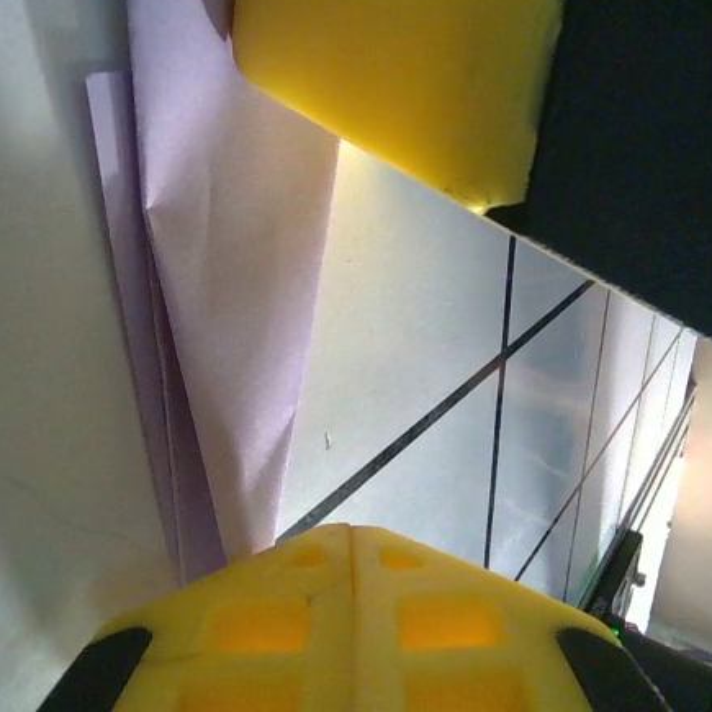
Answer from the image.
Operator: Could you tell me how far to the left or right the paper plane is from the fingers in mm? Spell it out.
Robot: left: fifteen millimetres
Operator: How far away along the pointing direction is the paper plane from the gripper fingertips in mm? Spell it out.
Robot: eleven millimetres
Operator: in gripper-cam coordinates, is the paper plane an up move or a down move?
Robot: up
